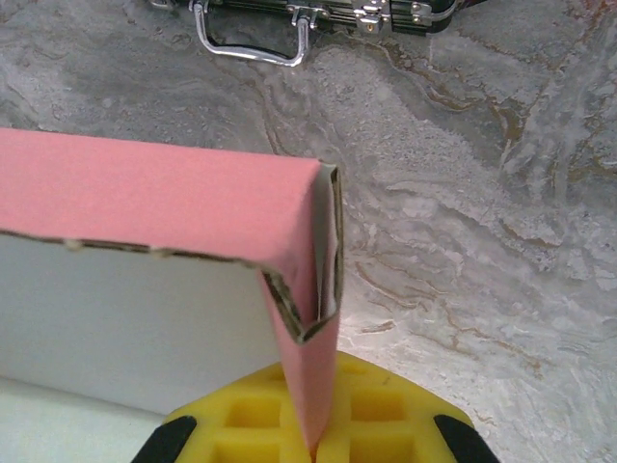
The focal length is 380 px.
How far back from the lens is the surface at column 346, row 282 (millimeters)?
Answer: Roughly 283 millimeters.
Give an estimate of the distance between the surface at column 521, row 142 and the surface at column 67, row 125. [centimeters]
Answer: Roughly 40.6 centimeters.
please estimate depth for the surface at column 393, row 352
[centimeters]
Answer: Roughly 26.9 centimeters.
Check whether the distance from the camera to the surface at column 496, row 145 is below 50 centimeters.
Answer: Yes.
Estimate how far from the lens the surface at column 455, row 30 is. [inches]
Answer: Roughly 11.0 inches.
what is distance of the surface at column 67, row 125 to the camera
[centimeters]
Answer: Roughly 37.1 centimeters.
